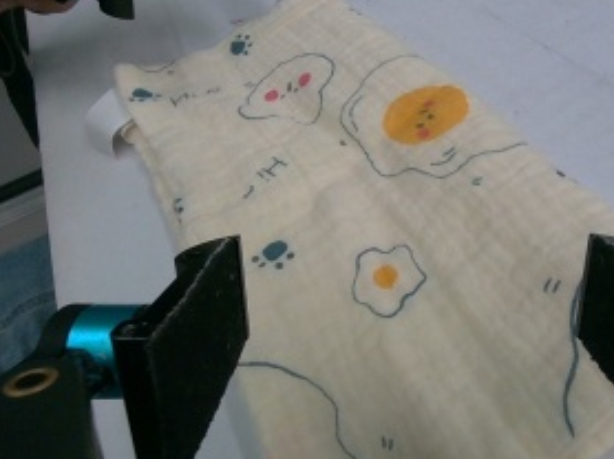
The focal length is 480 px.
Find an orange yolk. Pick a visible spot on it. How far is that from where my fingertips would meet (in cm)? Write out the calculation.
Where the fingertips would meet: pixel (399, 283), depth ≈ 11.2 cm
Orange yolk: pixel (425, 113), depth ≈ 20.1 cm
Ahead = object depth - fingertip depth = 20.1 - 11.2 = 8.9 cm
Right of the fingertips ≈ 1.8 cm
Down from the fingertips ≈ -6.5 cm
Distance = √(ahead² + right² + down²) = √(8.9² + 1.8² + (-6.5)²) = 11.2 cm
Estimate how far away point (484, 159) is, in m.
0.18
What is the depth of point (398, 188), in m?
0.20
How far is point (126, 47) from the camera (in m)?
0.34
